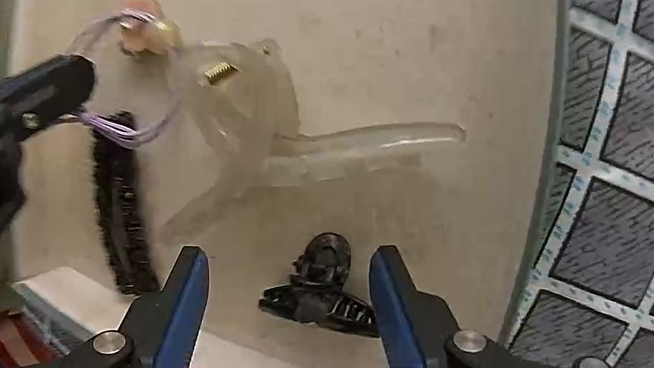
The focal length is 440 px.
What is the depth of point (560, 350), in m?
0.115
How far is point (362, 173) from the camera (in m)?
0.135
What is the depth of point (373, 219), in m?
0.135
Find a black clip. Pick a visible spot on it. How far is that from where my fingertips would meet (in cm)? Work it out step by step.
Where the fingertips would meet: at (290, 269), depth: about 12.9 cm
Black clip: at (312, 297), depth: about 13.6 cm
Forward = object depth - fingertip depth = 13.6 - 12.9 = 0.7 cm
Right of the fingertips: about 0.7 cm
Down from the fingertips: about 1.1 cm
Straight-line distance = sqrt(forward^2 + right^2 + down^2) = sqrt(0.7^2 + 0.7^2 + 1.1^2) = 1.5 cm
